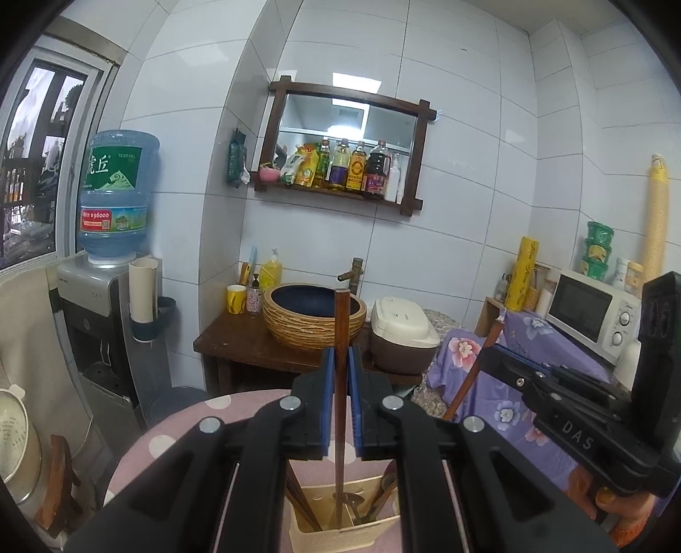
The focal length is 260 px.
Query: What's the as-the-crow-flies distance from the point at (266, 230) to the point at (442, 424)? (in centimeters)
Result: 117.9
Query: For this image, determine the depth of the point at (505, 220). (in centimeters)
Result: 117.0
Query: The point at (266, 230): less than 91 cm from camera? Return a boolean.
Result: False
